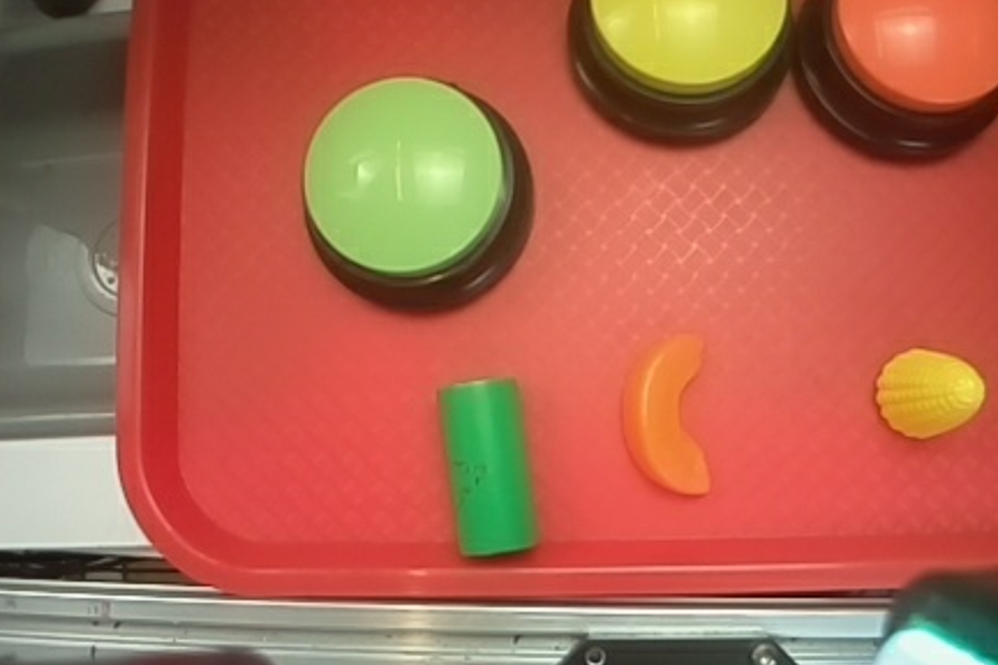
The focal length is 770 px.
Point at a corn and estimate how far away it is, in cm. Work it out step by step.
Pixel: (927, 393)
Endpoints: (876, 393), (985, 393)
Span in pixels = 985 - 876 = 109 px
True span ≈ 3.8 cm
Distance = focal length × true span / span in pixels = 770 × 3.8 / 109 = 26.8 cm
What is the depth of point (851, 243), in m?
0.293
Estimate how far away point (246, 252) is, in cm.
29.0
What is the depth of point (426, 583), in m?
0.278
